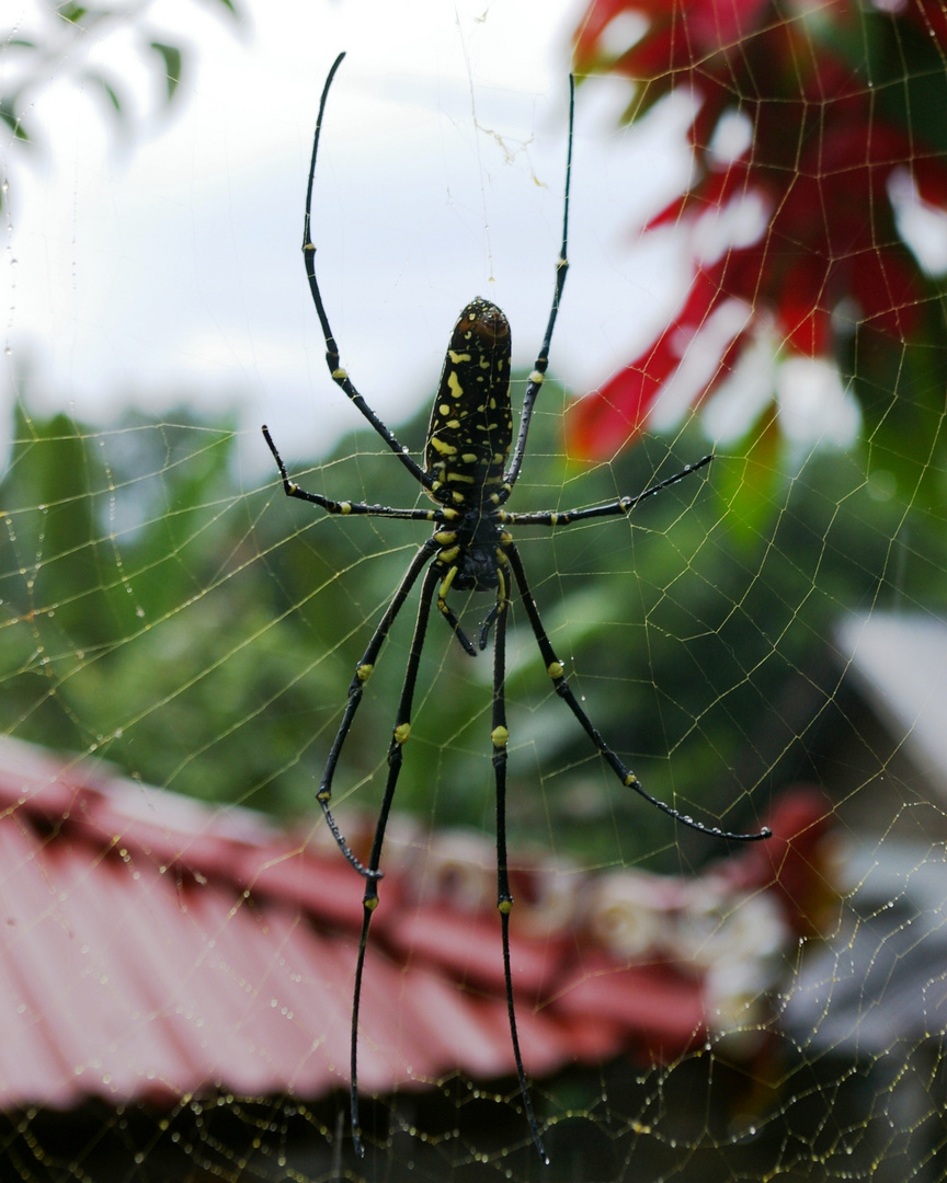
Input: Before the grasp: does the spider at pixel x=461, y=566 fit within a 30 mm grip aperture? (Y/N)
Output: N.
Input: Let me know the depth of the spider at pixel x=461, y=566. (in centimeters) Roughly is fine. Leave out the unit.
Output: 18
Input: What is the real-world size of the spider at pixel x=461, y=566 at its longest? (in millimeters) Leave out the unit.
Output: 165
